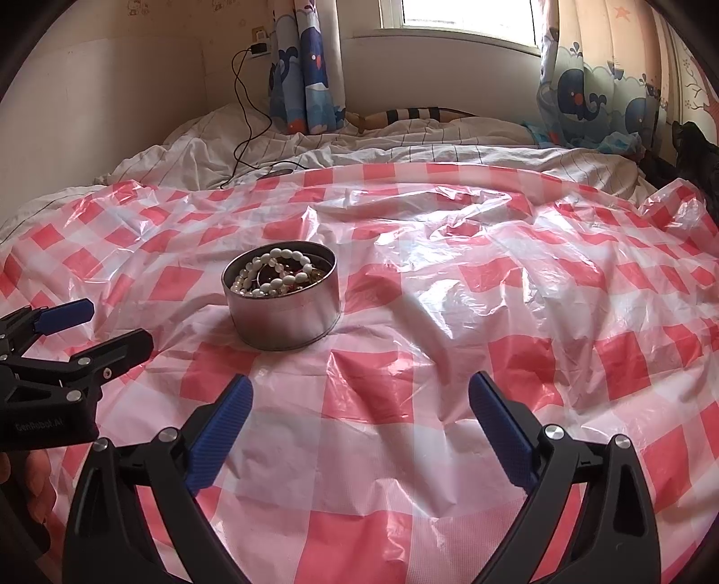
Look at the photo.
What's the distance from my viewpoint to the round silver tin located at (282, 321)? [cm] Round it. -> 19
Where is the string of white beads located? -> In the round metal container
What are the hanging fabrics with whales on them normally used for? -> Covering a window
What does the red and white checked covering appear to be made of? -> It appears to be made of thin, shiny plastic.
Do you think the checked sheet located at (517, 315) or pixel (327, 326) is closer to the camera? -> checked sheet located at (517, 315)
So how far away from us is pixel (309, 74) in this picture? [cm] Round it. -> 60
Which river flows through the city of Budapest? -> The Danube
